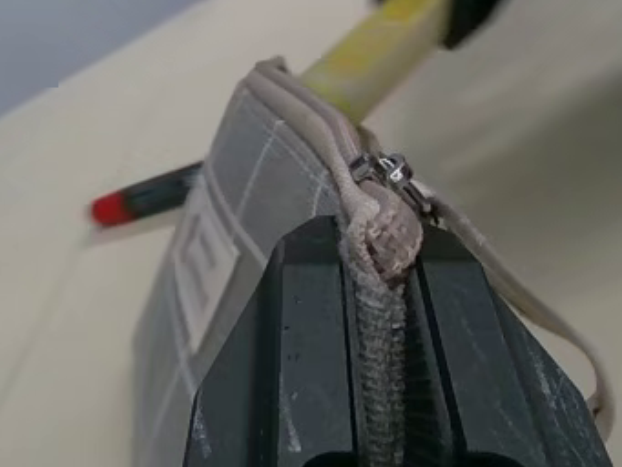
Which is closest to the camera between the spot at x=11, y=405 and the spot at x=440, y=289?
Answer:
The spot at x=440, y=289.
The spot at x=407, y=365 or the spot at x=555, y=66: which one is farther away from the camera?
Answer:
The spot at x=555, y=66.
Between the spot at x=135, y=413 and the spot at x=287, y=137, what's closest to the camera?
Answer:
The spot at x=287, y=137.
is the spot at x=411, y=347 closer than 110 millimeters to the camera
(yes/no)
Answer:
Yes.
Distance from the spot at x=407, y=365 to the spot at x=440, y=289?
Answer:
Approximately 9 millimeters.
